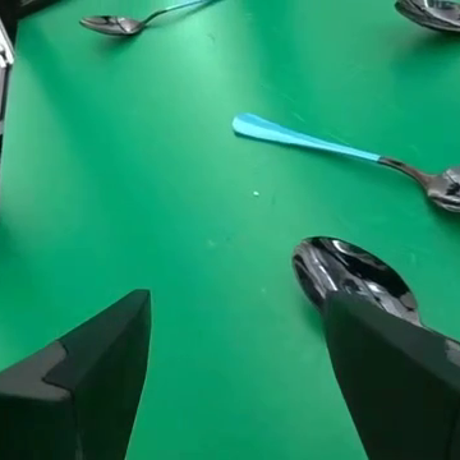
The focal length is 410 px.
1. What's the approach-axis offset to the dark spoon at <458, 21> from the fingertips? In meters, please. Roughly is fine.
0.22
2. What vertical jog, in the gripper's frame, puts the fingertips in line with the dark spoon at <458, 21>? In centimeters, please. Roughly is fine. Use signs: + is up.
9
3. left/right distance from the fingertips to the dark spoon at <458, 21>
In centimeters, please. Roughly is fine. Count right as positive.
17
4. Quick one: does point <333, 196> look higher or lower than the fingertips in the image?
higher
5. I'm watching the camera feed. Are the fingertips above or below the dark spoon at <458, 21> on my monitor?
below
